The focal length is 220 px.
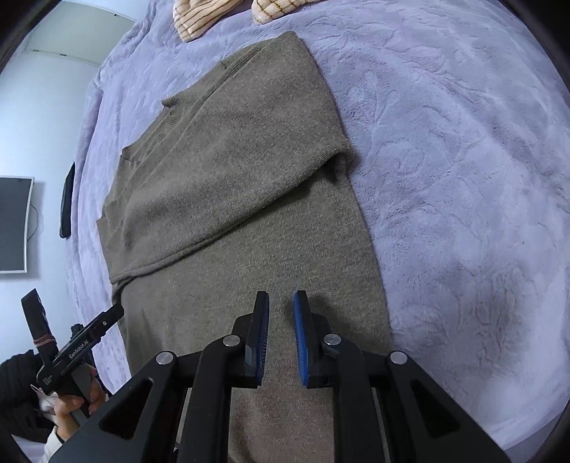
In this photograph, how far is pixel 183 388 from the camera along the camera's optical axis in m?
0.061

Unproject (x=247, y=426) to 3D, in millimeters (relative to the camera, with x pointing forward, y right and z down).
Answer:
(146, -29, 165)

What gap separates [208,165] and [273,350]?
0.163 metres

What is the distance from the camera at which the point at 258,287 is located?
151 millimetres

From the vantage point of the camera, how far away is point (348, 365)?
0.062 meters

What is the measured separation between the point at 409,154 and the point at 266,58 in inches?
6.25

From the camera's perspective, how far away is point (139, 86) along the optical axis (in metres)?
0.307

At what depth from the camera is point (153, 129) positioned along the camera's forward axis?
0.812 ft

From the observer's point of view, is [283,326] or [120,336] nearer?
[283,326]

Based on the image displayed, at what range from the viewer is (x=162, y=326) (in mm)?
206

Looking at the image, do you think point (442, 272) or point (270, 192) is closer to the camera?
point (442, 272)

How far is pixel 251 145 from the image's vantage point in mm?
161

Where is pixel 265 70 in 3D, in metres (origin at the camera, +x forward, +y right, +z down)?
(0.154, -0.013, -0.157)

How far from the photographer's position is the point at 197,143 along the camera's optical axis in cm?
19.4

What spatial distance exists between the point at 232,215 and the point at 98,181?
1.528ft

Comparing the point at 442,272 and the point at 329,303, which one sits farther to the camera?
the point at 329,303

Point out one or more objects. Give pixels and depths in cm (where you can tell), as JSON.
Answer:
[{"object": "sweater", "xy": [232, 178], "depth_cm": 16.7}, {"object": "monitor", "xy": [14, 224]}]

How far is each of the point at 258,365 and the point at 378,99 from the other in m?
0.165
